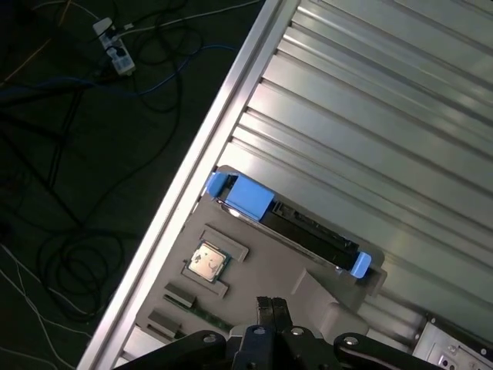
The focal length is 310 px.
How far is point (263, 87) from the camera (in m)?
0.36
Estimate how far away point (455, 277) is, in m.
0.35
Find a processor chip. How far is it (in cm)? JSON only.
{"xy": [208, 261], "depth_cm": 33.3}
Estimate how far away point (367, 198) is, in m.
0.36
